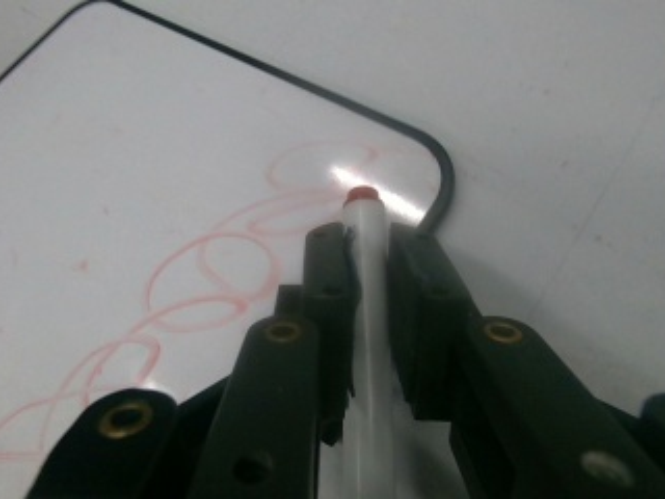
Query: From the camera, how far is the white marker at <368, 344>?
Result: approximately 89 mm
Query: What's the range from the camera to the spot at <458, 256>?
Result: approximately 118 mm
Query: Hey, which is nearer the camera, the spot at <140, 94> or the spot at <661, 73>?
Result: the spot at <661, 73>
